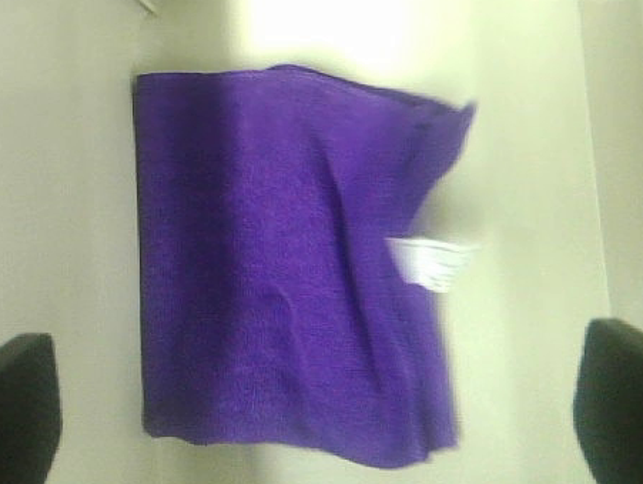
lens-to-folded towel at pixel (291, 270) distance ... 347 millimeters.
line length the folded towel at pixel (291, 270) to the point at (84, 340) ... 101 millimeters.
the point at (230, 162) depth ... 356 millimeters.
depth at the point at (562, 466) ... 344 millimeters.
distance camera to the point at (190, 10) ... 363 millimeters.
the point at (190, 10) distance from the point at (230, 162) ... 83 millimeters.
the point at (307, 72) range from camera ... 350 millimeters.
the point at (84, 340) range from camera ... 336 millimeters.
